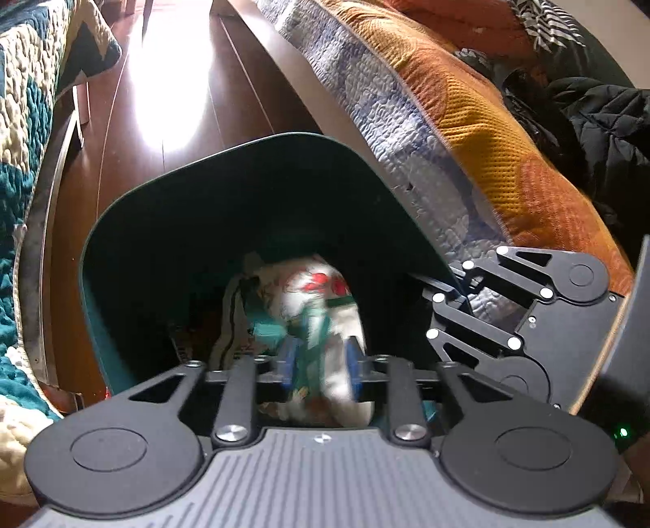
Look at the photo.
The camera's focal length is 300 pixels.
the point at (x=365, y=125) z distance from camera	38.7 cm.
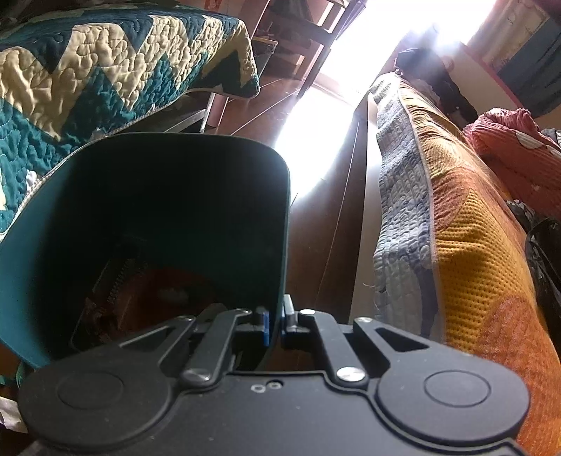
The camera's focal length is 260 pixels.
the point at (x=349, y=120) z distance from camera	134.8 cm.
